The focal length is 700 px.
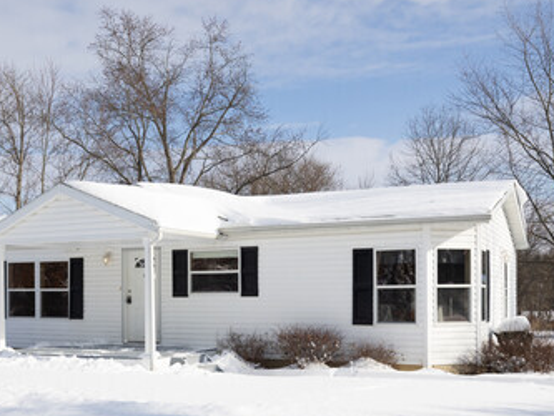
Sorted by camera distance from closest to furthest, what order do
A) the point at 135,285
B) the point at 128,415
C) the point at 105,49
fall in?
the point at 128,415
the point at 135,285
the point at 105,49

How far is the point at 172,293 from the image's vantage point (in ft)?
48.7

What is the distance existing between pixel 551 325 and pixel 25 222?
2393 cm

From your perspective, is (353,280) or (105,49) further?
(105,49)

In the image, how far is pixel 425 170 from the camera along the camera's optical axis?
36.5 m

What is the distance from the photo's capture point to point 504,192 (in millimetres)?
13994

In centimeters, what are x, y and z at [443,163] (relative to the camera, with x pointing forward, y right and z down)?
(3605, 850, -224)

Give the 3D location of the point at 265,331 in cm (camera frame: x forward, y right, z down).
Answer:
(1393, -23, 248)

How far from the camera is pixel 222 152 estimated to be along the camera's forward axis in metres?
31.8

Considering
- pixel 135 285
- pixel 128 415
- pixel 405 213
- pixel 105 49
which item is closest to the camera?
pixel 128 415

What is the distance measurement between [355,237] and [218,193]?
17.1ft

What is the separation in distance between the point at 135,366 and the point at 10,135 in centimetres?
2357

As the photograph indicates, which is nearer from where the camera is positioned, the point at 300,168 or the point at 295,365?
the point at 295,365

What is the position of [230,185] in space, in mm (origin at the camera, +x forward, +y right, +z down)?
(32948, -2194, -1049)

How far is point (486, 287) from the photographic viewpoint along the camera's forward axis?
14.3 metres

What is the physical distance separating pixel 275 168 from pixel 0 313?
18253 mm

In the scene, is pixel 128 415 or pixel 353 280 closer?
pixel 128 415

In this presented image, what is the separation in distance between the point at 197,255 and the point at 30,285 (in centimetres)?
469

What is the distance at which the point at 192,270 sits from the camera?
48.4 feet

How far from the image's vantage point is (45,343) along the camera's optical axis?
1592 centimetres

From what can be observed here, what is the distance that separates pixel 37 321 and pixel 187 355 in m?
5.11

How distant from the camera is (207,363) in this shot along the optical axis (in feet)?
43.1

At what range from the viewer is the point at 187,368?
12.5 metres
